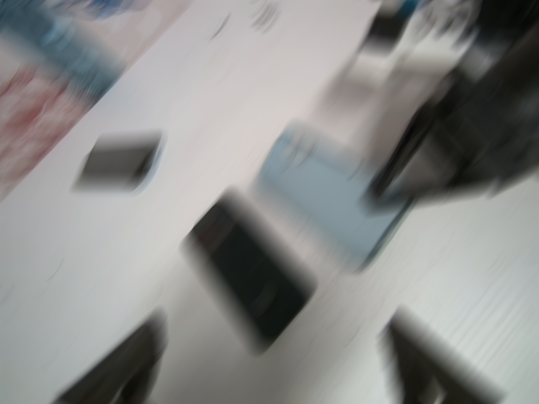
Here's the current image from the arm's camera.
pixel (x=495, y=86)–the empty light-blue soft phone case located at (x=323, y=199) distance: 141 mm
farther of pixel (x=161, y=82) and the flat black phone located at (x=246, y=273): pixel (x=161, y=82)
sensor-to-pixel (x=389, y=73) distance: 181 mm
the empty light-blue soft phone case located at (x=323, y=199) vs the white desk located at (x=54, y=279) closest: the empty light-blue soft phone case
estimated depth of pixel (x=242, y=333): 223 mm
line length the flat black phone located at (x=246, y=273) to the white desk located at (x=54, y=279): 303 mm
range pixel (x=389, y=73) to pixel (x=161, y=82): 396 mm
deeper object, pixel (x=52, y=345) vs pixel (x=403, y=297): pixel (x=52, y=345)
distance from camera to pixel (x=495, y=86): 129 mm
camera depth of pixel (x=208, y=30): 429 mm
